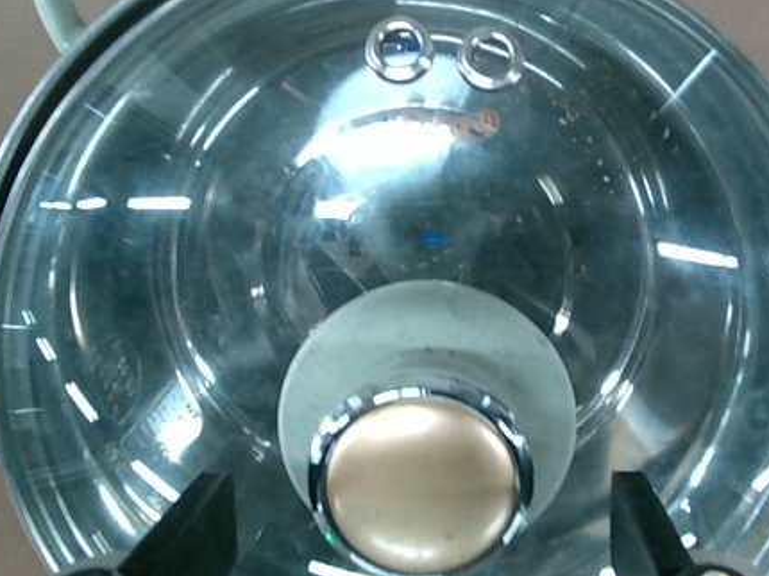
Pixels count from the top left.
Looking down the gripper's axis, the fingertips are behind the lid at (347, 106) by 68 mm.
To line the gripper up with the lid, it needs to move 28 mm left.
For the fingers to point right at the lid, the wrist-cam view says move up.
